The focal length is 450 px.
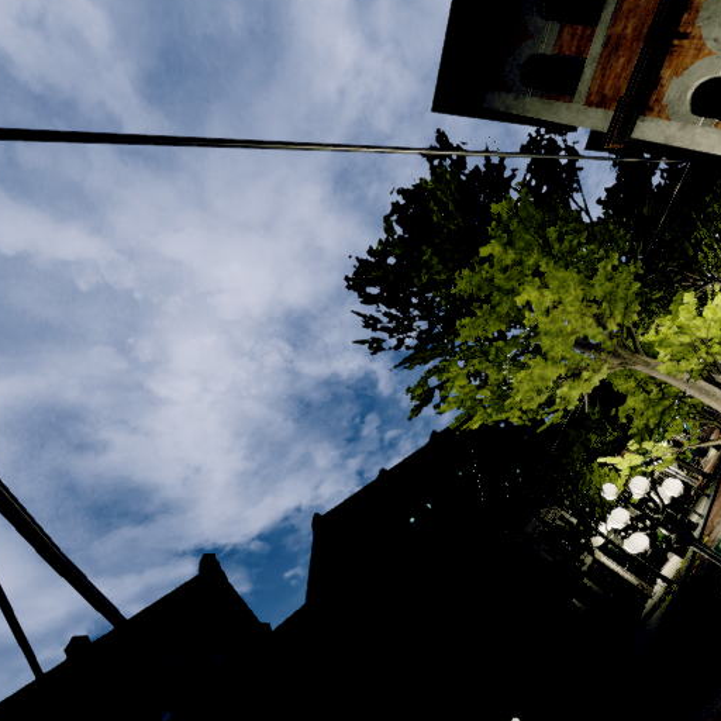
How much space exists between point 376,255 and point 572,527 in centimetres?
1644

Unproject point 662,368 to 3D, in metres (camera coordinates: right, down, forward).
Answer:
(4.26, 0.11, 6.06)

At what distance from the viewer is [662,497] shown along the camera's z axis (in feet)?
21.6

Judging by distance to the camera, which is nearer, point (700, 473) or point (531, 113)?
point (531, 113)

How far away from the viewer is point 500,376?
308 inches

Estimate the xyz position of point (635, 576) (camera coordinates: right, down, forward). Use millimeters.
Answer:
(14632, 11427, 22858)

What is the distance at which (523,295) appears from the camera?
7.04m

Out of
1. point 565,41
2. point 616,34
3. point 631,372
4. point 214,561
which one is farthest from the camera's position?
point 214,561

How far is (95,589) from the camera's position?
208cm

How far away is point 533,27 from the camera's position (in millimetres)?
7543

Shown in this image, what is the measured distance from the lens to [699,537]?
19586mm

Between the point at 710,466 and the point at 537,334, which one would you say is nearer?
the point at 537,334

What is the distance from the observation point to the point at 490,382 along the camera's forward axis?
7.79 meters

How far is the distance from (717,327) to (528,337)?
2.77 m

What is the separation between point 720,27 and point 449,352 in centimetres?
724

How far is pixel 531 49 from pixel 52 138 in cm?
888

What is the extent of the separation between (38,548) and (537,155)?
349cm

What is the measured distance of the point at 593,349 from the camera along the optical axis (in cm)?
720

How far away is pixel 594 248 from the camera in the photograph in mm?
7223

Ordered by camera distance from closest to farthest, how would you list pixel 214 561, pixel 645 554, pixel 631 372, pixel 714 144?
pixel 714 144
pixel 631 372
pixel 214 561
pixel 645 554

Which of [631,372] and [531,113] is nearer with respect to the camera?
[531,113]

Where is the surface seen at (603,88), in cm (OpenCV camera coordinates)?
(396, -441, 707)

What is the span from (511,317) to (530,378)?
129 centimetres
